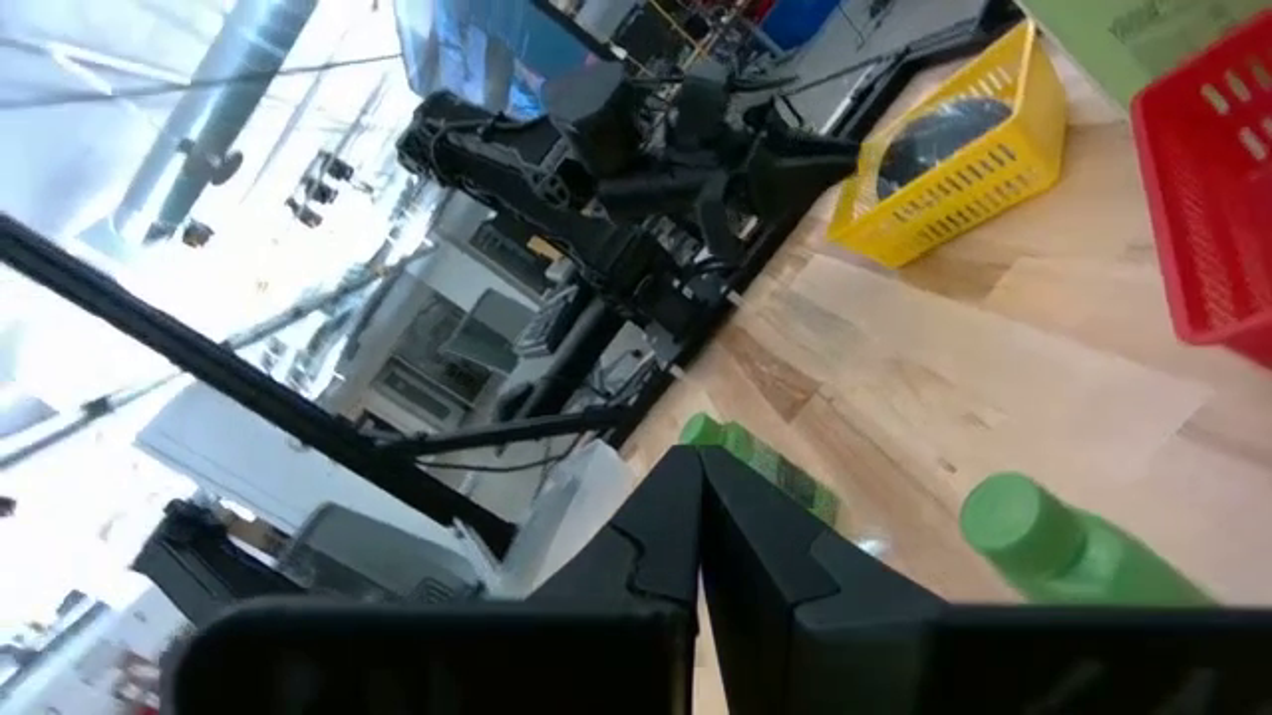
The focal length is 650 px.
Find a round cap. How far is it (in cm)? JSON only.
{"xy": [1022, 527], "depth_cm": 15.1}
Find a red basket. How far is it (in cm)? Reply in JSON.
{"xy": [1203, 110], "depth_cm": 26.5}
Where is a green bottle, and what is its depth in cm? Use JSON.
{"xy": [1066, 557], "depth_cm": 15.1}
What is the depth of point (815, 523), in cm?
7.4
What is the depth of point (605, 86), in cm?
46.1
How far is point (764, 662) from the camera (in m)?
0.068
